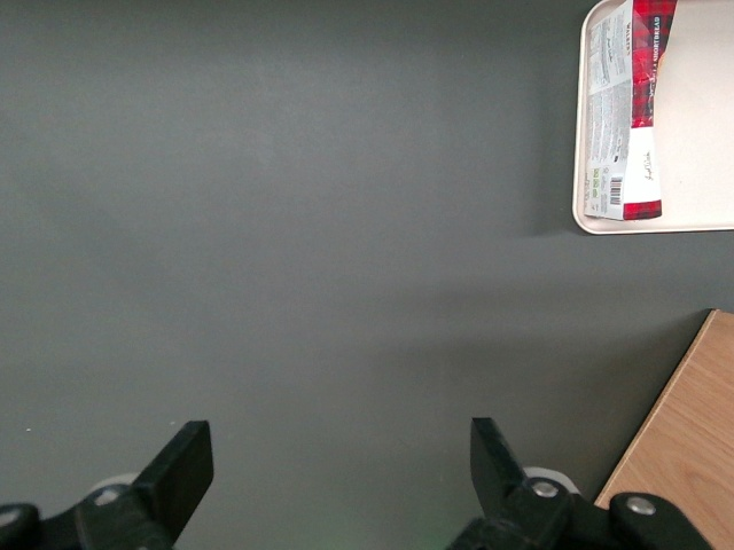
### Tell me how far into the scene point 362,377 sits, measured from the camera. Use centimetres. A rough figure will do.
The depth is 60 cm.

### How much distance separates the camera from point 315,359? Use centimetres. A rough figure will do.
Maybe 60 cm.

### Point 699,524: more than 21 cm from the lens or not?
yes

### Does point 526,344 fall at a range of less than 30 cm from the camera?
no

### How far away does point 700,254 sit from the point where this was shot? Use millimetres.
558 mm, roughly.

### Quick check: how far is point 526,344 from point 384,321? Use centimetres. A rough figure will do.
About 19 cm apart.

